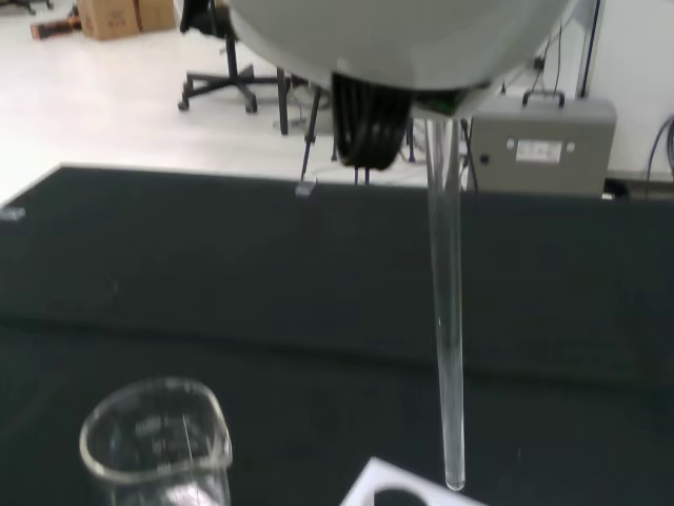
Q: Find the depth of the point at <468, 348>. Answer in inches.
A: 20.5 inches.
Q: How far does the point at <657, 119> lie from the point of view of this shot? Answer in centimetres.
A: 239.4 centimetres.
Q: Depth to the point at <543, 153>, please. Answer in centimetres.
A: 219.1 centimetres.
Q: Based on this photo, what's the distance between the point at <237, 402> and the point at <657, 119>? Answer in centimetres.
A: 236.7 centimetres.
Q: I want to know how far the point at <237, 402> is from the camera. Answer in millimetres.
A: 473 millimetres.
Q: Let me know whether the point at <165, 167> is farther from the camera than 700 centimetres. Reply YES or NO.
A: NO.
